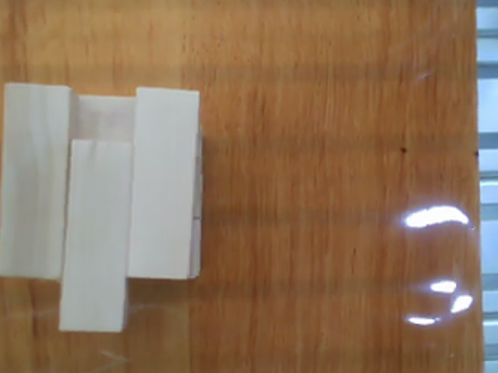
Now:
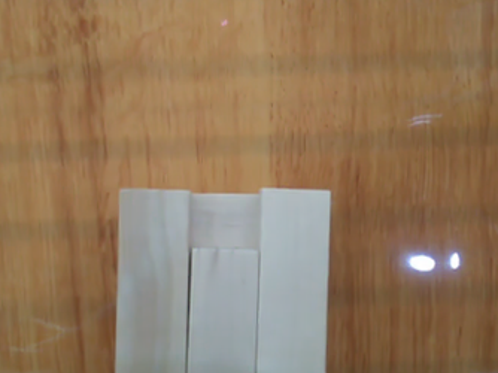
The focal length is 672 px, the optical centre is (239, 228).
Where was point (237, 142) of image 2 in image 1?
[151, 71]
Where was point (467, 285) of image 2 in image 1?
[362, 210]
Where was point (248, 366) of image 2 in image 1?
[121, 248]
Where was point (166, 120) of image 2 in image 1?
[84, 48]
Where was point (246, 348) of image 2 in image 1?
[120, 232]
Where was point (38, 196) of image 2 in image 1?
out of view
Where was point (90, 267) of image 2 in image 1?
hidden
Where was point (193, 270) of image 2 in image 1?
[72, 160]
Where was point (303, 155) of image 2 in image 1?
[212, 85]
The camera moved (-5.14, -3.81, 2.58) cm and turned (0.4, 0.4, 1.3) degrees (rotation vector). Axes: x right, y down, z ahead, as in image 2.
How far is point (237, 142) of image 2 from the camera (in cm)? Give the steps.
In image 1: (151, 71)
Lens distortion: small
Without the rotation = (151, 71) rotated by (-0.4, -0.4, -1.3) degrees = (143, 78)
Shift in x = 143 - 237 = -94 px
Pixels from centre = 143 - 239 = -96 px
Depth = (focal length * move right - pixels from centre * move ahead) / shift = (672 * (-5.14) - (-96) * 2.58) / (-94) = (-3454.08 - (-247.68)) / (-94) = -3206.4 / (-94) = 34.1 cm
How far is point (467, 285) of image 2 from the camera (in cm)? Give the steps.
In image 1: (362, 210)
Lens distortion: small
Without the rotation = (362, 210) rotated by (-0.4, -0.4, -1.3) degrees = (357, 212)
Shift in x = 357 - 467 = -110 px
Pixels from centre = 357 - 239 = 118 px
Depth = (focal length * move right - pixels from centre * move ahead) / shift = (672 * (-5.14) - 118 * 2.58) / (-110) = (-3454.08 - 304.44) / (-110) = -3758.52 / (-110) = 34.2 cm
